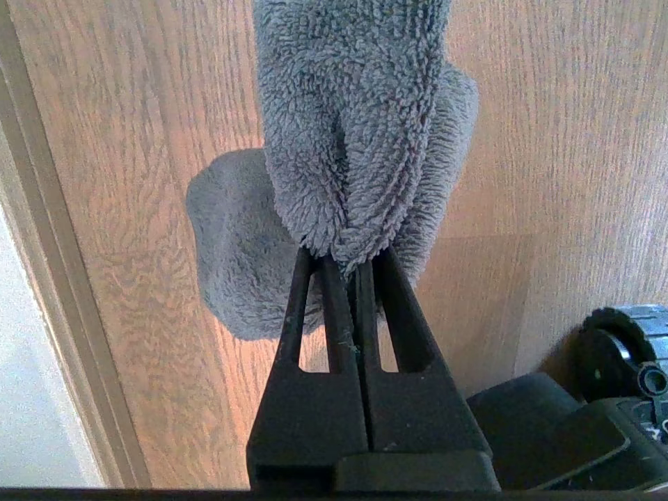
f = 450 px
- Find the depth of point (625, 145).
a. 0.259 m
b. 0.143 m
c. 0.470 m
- c
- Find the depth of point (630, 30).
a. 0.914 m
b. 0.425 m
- b
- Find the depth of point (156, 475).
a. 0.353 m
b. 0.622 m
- b
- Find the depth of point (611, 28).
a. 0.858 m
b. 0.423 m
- b
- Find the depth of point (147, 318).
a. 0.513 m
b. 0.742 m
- a
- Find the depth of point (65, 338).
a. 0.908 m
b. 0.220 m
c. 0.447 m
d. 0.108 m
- c
